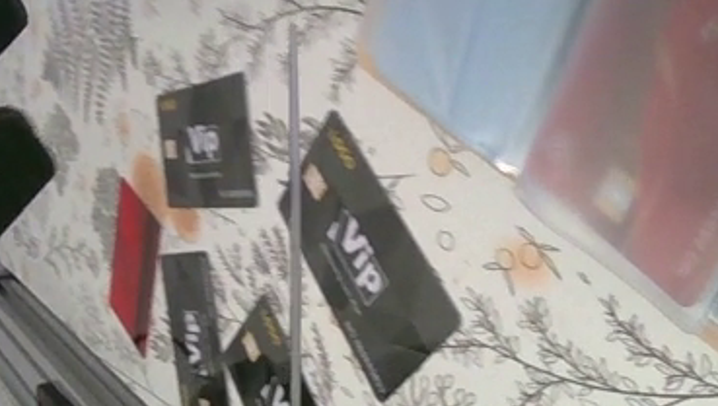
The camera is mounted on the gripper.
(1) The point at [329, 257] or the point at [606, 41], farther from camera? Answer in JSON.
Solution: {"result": "point at [329, 257]"}
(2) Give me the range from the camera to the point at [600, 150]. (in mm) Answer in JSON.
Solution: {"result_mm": 198}
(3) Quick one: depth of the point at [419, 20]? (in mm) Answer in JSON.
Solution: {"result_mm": 243}
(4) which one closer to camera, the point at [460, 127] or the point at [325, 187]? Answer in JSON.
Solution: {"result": "point at [460, 127]"}
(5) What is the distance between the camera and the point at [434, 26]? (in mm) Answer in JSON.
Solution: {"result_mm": 238}
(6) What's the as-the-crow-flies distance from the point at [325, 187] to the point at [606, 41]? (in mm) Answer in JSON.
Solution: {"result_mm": 122}
